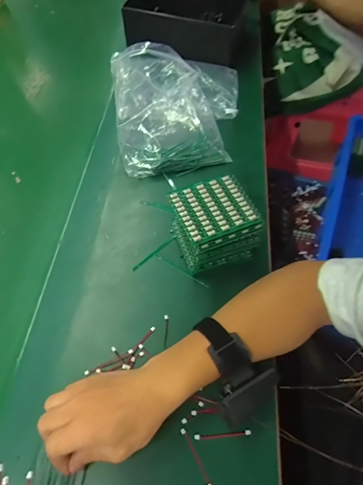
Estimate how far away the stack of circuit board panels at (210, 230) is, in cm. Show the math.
Edges: (175, 236), (258, 212)
True span ≈ 11.2 cm
Apparent span = √((258 − 175)² + (236 − 212)²) = 86 px
Focal length ≈ 330 px
Distance from the camera = focal length × true span / apparent span = 330 × 11.2 / 86 = 43.0 cm
